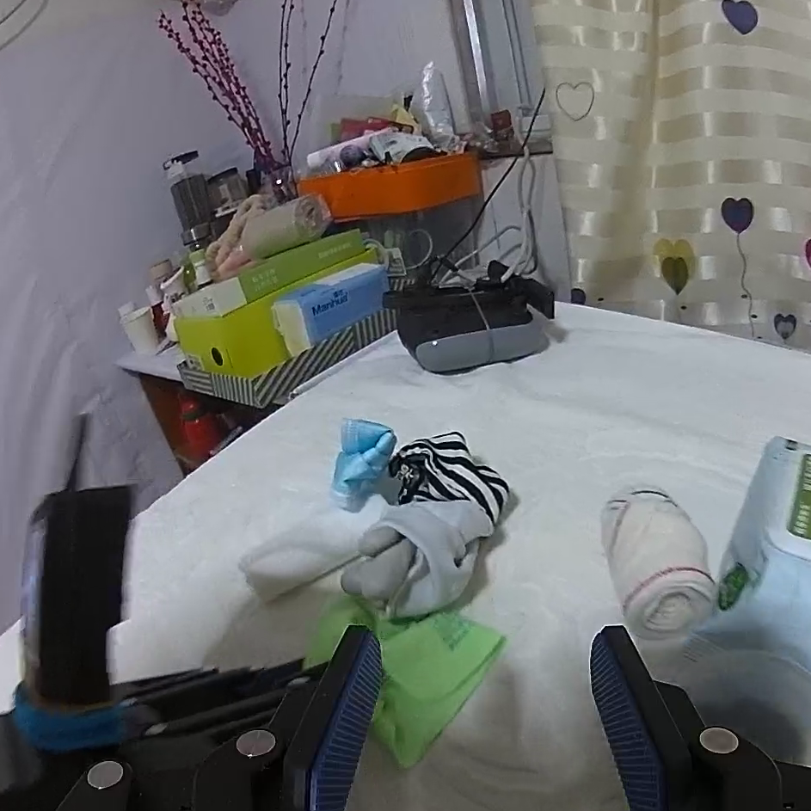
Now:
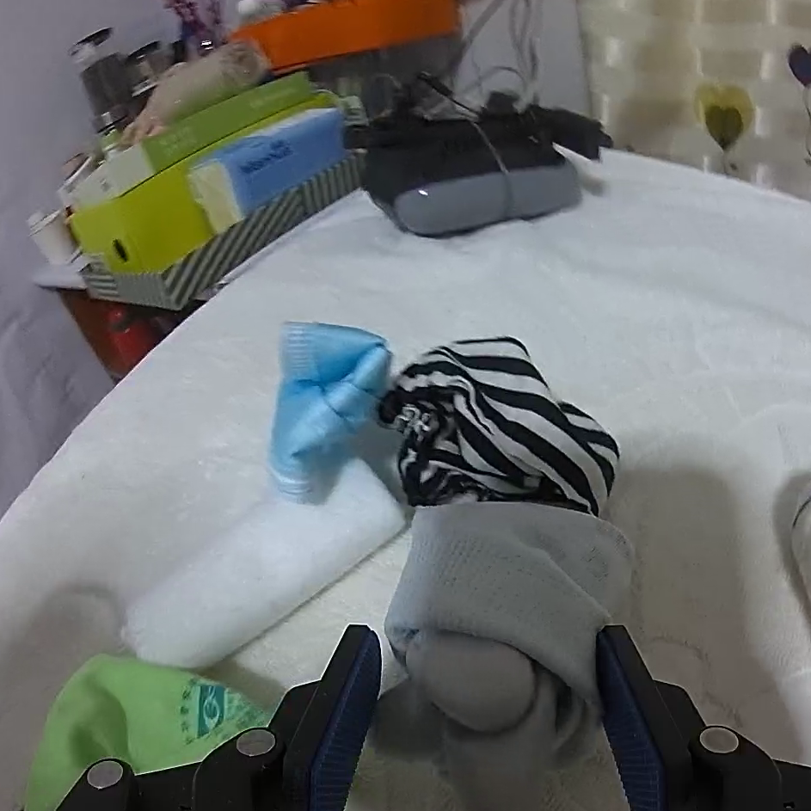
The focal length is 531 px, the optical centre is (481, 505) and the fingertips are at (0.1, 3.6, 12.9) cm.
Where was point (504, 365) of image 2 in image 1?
[451, 446]
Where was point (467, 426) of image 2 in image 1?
[430, 475]
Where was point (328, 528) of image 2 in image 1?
[357, 523]
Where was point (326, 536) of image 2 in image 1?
[356, 527]
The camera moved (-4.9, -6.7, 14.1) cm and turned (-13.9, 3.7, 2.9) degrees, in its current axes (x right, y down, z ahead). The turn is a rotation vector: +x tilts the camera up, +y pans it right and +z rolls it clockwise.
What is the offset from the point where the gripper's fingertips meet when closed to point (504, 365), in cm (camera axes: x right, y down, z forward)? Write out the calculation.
Same point in image 1: (451, 446)
Lens distortion: small
Without the rotation = (451, 446) rotated by (13.9, -3.7, -2.9) degrees = (407, 311)
Shift in x = 407 - 504 = -97 px
Pixels from centre = 407 - 481 = -74 px
Depth = (focal length · move right - pixels from centre · move ahead) / shift = (531 · (-4.9) - (-74) · 14.1) / (-97) = (-2601.9 - (-1043.4)) / (-97) = -1558.5 / (-97) = 16.1 cm
Right of the camera ≈ 0.7 cm
Down from the camera ≈ -4.4 cm
Offset = (right, down, depth) - fingertips = (0.7, -4.4, 16.1) - (0.1, 3.6, 12.9) = (0.6, -8.0, 3.2) cm
If I closed now, would that point be between the fingertips? no
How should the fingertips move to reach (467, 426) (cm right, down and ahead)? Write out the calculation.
Same point in image 1: (430, 475)
Lens distortion: small
Without the rotation = (430, 475) rotated by (13.9, -3.7, -2.9) degrees = (387, 344)
Shift in y = 344 - 426 = -82 px
Pixels from centre = 344 - 505 = -161 px
Depth = (focal length · move down - pixels from centre · move ahead) / shift = (531 · (-6.7) - (-161) · 14.1) / (-82) = (-3557.7 - (-2270.1)) / (-82) = -1287.6 / (-82) = 15.7 cm
Right of the camera = (x - centre x) · depth / focal length = (467 - 481) · 15.7 / 531 = -0.4 cm
Down from the camera = (y - centre y) · depth / focal length = (426 - 505) · 15.7 / 531 = -2.3 cm
Offset = (right, down, depth) - fingertips = (-0.4, -2.3, 15.7) - (0.1, 3.6, 12.9) = (-0.5, -5.9, 2.8) cm
If I closed now, would that point be between the fingertips? no
